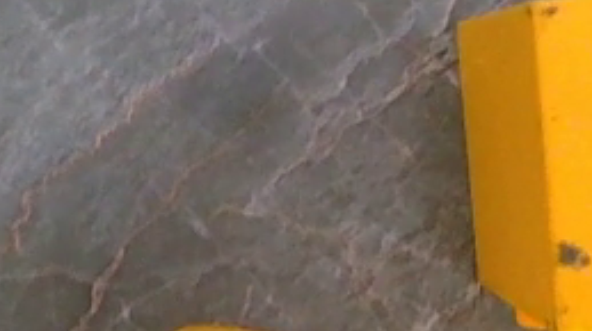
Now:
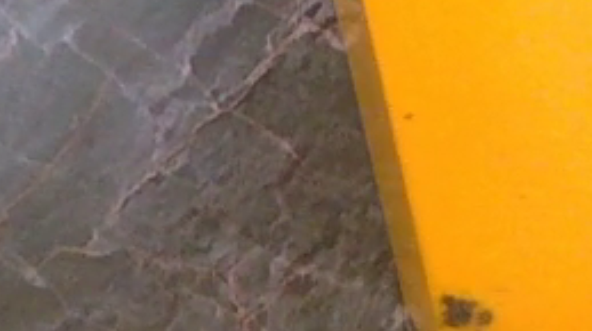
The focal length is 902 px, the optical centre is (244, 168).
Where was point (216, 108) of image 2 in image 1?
[360, 115]
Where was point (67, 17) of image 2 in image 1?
[260, 32]
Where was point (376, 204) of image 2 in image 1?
[467, 202]
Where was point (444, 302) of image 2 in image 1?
[559, 247]
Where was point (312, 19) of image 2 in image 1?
[439, 60]
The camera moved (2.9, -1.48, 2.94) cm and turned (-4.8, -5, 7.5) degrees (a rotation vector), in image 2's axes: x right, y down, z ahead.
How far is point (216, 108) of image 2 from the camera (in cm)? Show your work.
Same point in image 1: (360, 115)
Lens distortion: small
With the camera's turn undone = (360, 115) rotated by (4.8, 5, -7.5) degrees = (429, 17)
Parallax in x = 429 - 216 = 213 px
Pixels from centre = 429 - 244 = 185 px
Depth = (focal length * move right - pixels from centre * move ahead) / parallax = (902 * 2.9 - 185 * 2.94) / 213 = (2615.8 - 543.9) / 213 = 2071.9 / 213 = 9.7 cm
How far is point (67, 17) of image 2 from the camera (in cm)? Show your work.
Same point in image 1: (260, 32)
Lens distortion: small
With the camera's turn undone = (260, 32) rotated by (4.8, 5, -7.5) degrees = (316, -53)
Parallax in x = 316 - 67 = 249 px
Pixels from centre = 316 - 244 = 72 px
Depth = (focal length * move right - pixels from centre * move ahead) / parallax = (902 * 2.9 - 72 * 2.94) / 249 = (2615.8 - 211.68) / 249 = 2404.12 / 249 = 9.7 cm
